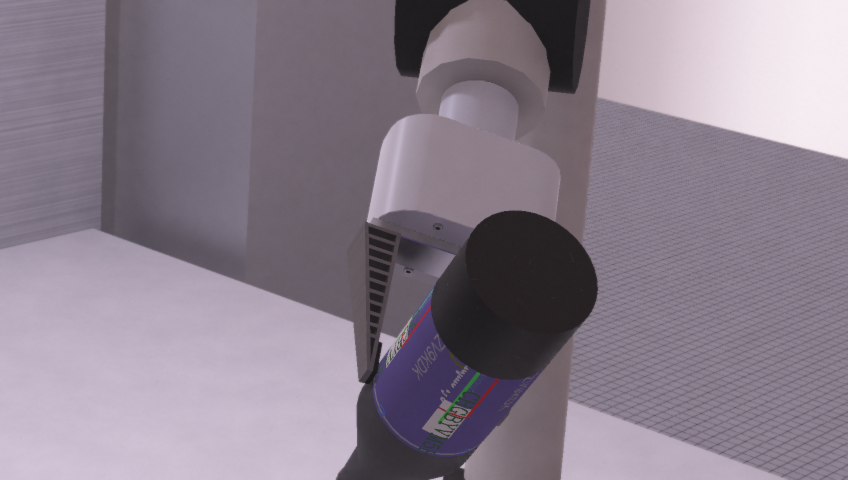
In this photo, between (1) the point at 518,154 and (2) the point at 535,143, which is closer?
(1) the point at 518,154

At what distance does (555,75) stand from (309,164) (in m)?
1.300

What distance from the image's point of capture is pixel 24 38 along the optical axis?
7.372 ft

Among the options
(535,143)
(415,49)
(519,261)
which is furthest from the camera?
(535,143)

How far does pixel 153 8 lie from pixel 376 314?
1447 millimetres

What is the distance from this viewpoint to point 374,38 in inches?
93.41

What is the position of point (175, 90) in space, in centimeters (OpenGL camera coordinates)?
(-28.5, 17.2, -232.1)

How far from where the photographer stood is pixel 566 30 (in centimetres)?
103.5

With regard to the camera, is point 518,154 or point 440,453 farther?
point 518,154

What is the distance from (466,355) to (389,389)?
0.066 meters

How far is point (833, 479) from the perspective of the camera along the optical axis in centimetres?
374.8

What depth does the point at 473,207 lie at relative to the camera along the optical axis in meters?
0.966

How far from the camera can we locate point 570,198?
1.318 metres

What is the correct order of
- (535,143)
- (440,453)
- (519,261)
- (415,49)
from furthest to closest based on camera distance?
(535,143)
(415,49)
(440,453)
(519,261)

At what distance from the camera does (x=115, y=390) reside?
1910mm

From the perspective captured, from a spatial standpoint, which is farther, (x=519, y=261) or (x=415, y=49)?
(x=415, y=49)

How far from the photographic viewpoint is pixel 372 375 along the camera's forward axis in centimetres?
92.4

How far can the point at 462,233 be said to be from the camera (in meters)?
0.963

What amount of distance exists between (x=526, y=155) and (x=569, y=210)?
0.328 meters

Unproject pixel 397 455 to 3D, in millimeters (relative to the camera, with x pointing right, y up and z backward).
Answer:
(-12, -98, -922)

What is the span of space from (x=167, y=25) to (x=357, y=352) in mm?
1429

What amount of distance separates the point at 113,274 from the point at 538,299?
145.5 cm

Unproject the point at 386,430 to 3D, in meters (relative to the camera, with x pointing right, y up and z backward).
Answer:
(-0.017, -0.086, -0.916)
